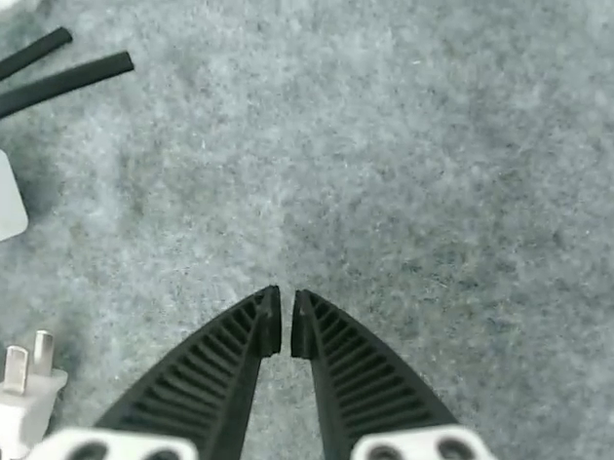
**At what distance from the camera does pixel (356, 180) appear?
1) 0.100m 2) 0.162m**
2

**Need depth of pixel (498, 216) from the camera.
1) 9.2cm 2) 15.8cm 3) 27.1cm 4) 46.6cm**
2

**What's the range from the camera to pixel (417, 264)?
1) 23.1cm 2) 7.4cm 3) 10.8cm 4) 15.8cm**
4

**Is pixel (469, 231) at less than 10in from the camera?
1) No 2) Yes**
2

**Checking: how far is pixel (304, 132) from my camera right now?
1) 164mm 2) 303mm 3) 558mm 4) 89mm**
1

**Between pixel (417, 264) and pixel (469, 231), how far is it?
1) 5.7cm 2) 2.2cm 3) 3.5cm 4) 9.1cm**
2

